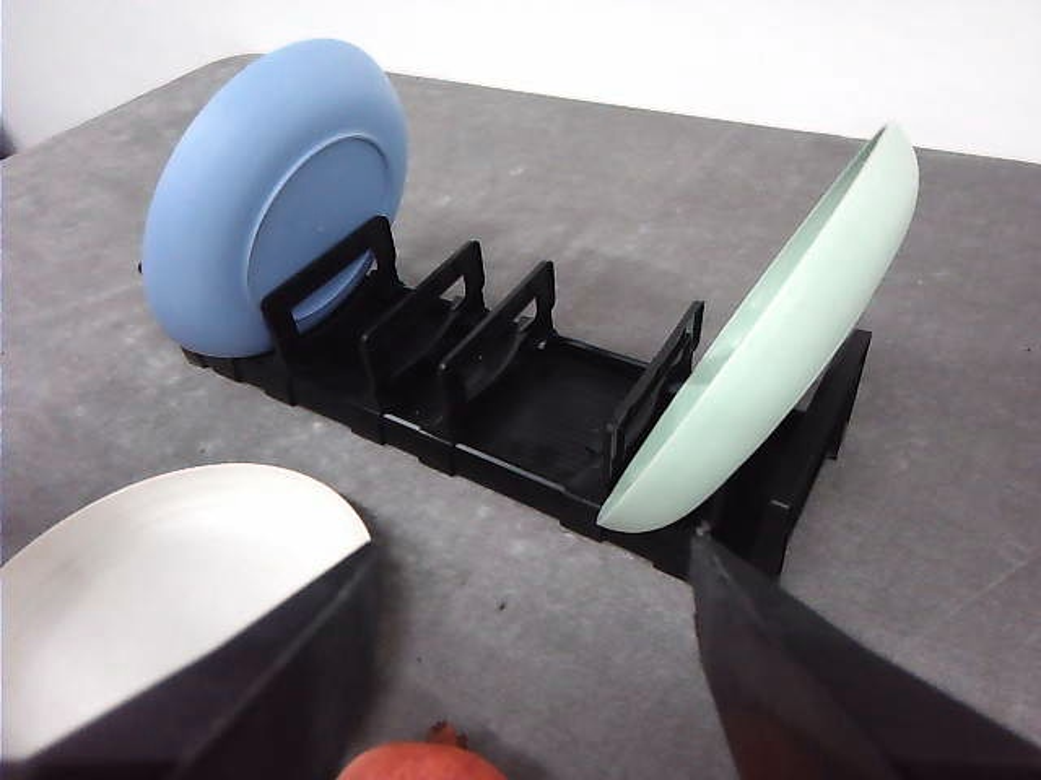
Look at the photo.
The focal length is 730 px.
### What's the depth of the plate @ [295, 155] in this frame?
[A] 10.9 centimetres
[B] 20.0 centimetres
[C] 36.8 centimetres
[C] 36.8 centimetres

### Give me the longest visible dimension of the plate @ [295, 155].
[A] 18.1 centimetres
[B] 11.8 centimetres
[A] 18.1 centimetres

